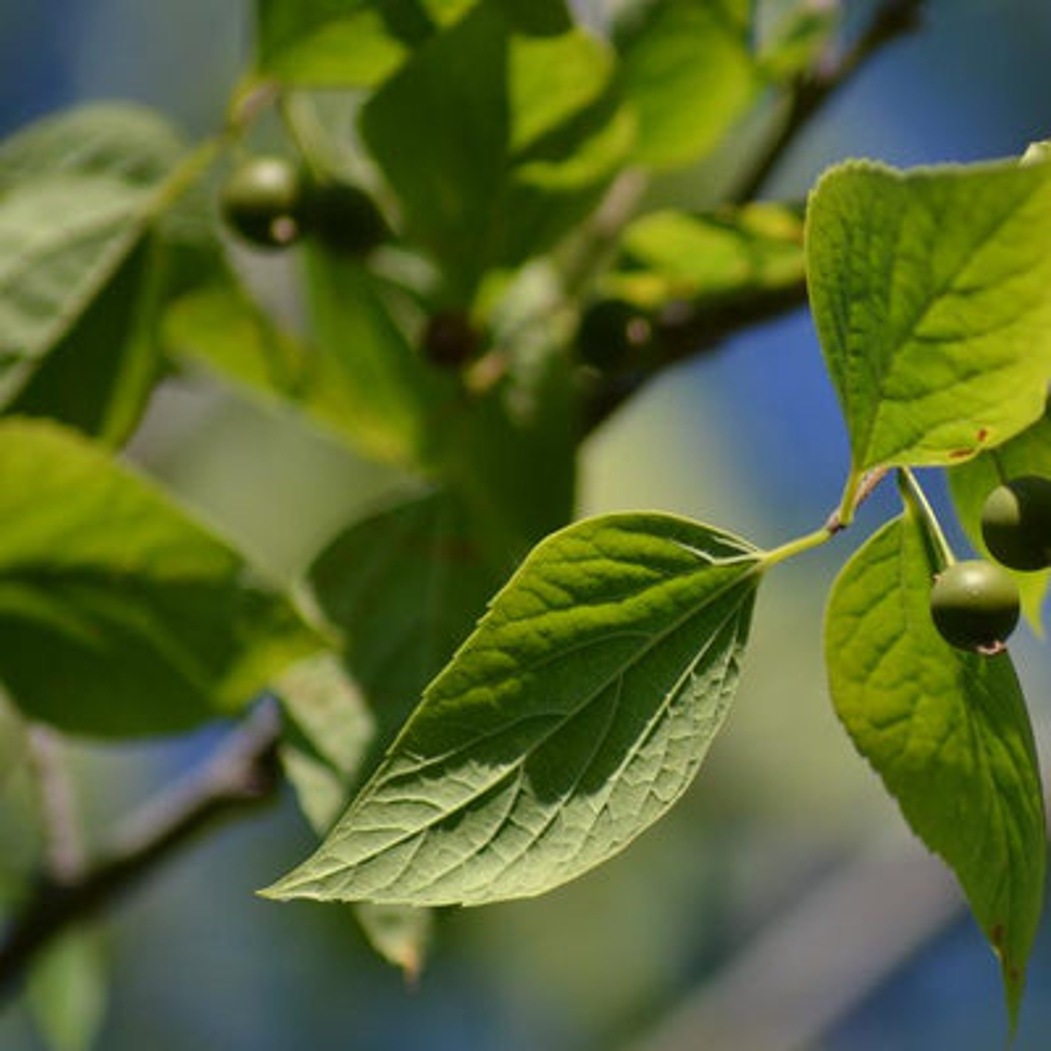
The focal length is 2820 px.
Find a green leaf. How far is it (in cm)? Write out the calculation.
Location: (941, 737)
Edge pixels: (863, 547), (1015, 1015)
Apparent size = sqrt((1015 - 863)^2 + (1015 - 547)^2) = 492 px
Real size ≈ 3.8 cm
Distance from the camera = focal length * real size / apparent size = 2820 * 3.8 / 492 = 21.8 cm
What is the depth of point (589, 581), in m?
0.21
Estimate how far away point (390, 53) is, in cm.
27.1
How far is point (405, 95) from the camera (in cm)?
27.2
